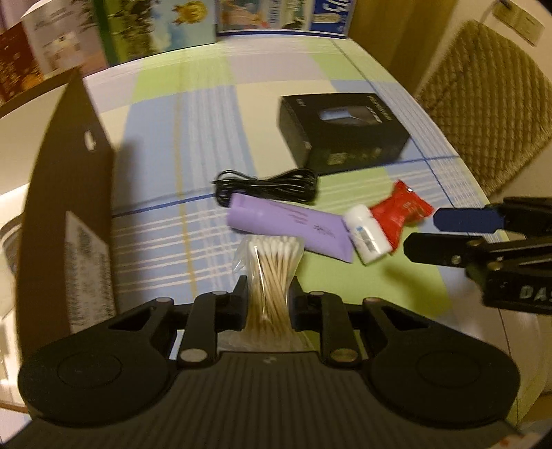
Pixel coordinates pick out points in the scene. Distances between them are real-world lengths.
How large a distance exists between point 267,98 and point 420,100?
0.703m

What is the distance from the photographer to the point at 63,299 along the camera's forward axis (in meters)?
0.099

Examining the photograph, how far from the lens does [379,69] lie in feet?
1.289

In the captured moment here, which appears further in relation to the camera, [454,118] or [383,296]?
[454,118]

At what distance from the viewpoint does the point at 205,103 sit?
11.59 inches

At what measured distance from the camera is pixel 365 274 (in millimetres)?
209

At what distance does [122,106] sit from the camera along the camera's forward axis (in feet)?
0.938

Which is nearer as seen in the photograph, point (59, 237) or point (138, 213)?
point (59, 237)

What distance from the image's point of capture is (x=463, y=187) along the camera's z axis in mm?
276

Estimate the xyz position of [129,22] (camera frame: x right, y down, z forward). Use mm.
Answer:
(-229, -322, 281)

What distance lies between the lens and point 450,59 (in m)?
0.532

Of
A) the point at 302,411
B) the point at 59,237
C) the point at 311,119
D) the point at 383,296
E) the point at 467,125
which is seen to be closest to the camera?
the point at 302,411

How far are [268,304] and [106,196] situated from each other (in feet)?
0.592

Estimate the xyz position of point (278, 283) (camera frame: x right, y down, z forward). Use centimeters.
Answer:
(0.5, 3.6, 14.0)

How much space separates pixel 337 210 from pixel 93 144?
235 mm

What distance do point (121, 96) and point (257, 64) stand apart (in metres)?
0.211

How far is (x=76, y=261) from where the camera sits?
12.4cm

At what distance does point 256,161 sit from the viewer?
0.256 meters

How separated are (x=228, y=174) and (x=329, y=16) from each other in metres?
0.432

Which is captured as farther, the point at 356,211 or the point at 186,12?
the point at 186,12

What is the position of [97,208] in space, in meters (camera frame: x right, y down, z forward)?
(-0.142, -0.009, 0.177)

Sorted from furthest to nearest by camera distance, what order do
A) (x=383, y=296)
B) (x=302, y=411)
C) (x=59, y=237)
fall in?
1. (x=383, y=296)
2. (x=59, y=237)
3. (x=302, y=411)

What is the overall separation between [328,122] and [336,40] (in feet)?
1.200
